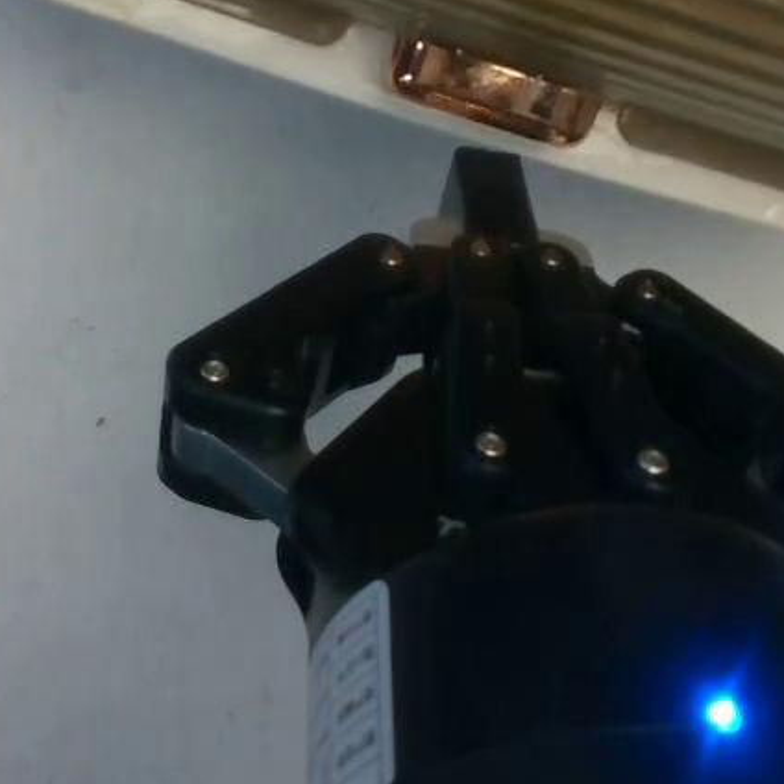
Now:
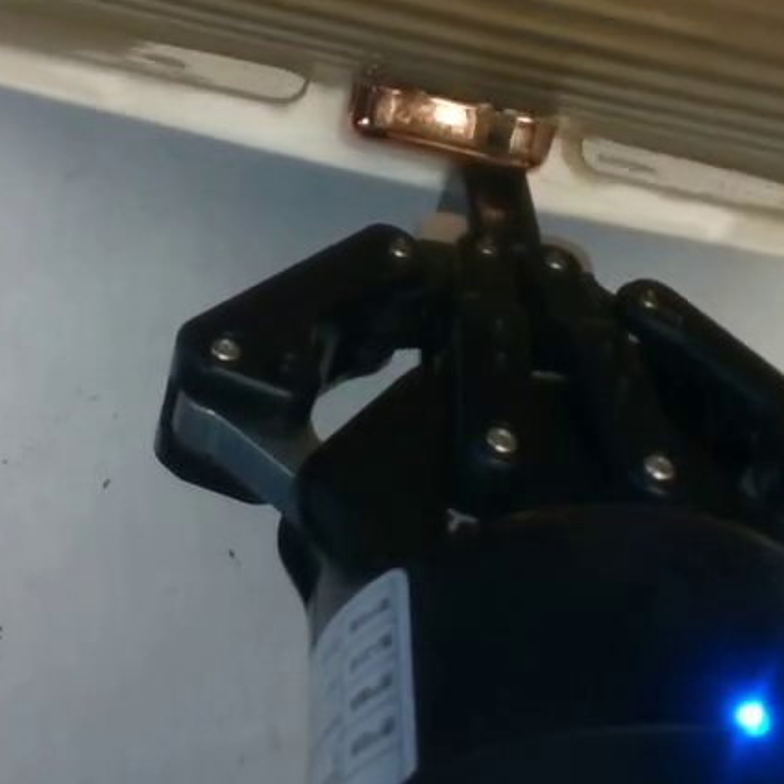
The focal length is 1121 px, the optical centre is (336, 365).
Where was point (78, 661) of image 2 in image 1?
[58, 606]
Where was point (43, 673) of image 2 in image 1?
[19, 618]
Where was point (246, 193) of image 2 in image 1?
[269, 119]
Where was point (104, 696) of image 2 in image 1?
[83, 644]
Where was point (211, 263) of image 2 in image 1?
[226, 193]
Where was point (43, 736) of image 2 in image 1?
[15, 683]
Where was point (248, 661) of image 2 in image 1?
[237, 614]
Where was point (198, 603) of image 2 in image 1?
[189, 552]
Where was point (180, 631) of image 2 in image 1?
[167, 580]
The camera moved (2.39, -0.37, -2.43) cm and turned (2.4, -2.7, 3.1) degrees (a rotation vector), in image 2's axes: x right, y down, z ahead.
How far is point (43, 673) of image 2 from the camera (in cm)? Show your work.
Match in image 1: (19, 618)
Lens distortion: small
Corrected for the turn = (19, 618) rotated by (-2.4, 2.7, -3.1) degrees = (88, 680)
Shift in x = 88 − 43 = 45 px
Pixels from centre = 88 − 336 = -248 px
Depth = (focal length × move right − pixels from centre × move ahead) / shift = (1121 × 2.39 − (-248) × (-2.43)) / 45 = (2679.19 − 602.64) / 45 = 2076.55 / 45 = 46.1 cm
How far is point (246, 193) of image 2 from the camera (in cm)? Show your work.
Match in image 1: (269, 119)
Lens distortion: small
Corrected for the turn = (269, 119) rotated by (-2.4, 2.7, -3.1) degrees = (310, 171)
Shift in x = 310 − 246 = 64 px
Pixels from centre = 310 − 336 = -26 px
Depth = (focal length × move right − pixels from centre × move ahead) / shift = (1121 × 2.39 − (-26) × (-2.43)) / 64 = (2679.19 − 63.18) / 64 = 2616.01 / 64 = 40.9 cm
